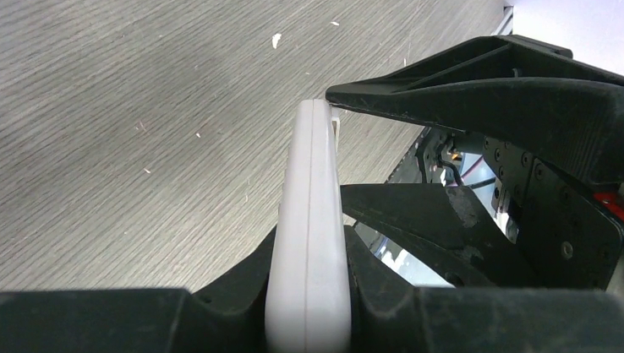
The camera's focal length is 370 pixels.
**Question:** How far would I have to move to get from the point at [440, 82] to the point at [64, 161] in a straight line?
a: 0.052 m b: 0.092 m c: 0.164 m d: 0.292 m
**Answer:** c

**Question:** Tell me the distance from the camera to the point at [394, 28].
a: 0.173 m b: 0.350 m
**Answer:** b

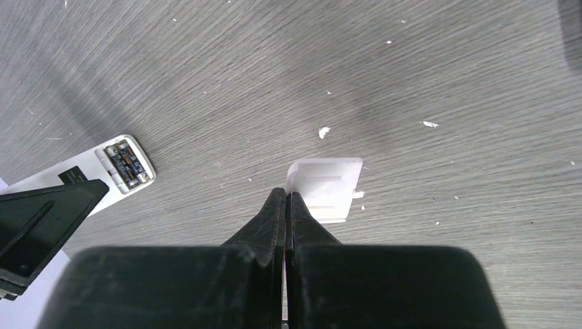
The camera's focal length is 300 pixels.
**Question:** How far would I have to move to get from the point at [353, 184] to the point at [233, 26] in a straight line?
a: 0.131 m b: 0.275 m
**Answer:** a

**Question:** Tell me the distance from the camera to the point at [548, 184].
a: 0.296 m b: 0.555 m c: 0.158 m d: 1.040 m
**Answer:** c

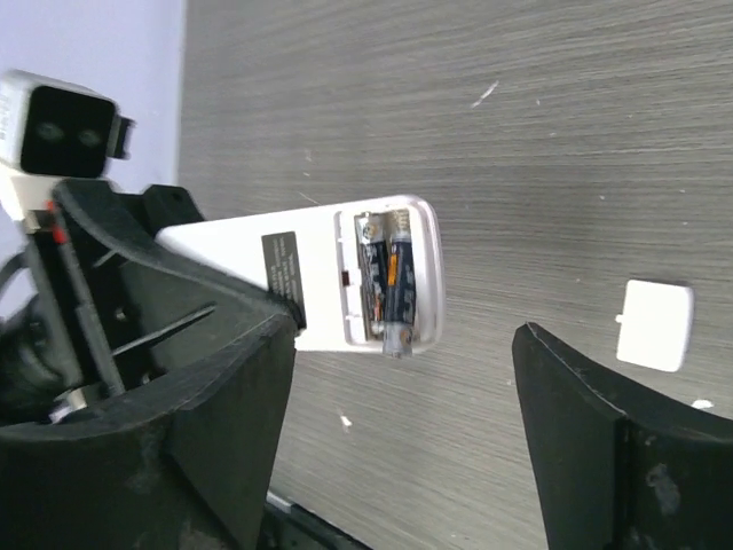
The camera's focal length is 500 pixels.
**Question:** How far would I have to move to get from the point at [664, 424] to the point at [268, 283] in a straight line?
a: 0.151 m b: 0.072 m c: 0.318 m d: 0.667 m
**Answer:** a

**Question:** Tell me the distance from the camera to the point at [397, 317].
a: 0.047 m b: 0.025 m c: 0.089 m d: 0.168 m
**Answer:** d

